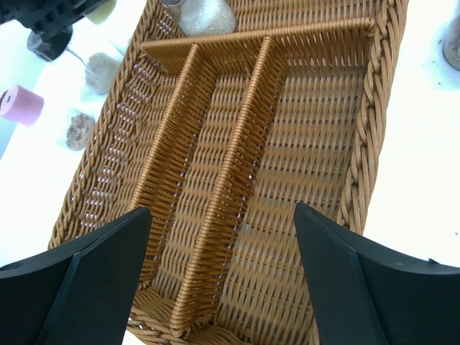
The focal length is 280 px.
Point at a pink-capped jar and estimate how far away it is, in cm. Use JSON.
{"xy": [22, 104], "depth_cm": 35.3}
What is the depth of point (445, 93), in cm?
22.1
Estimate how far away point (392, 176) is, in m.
0.221
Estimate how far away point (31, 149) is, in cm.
51.5
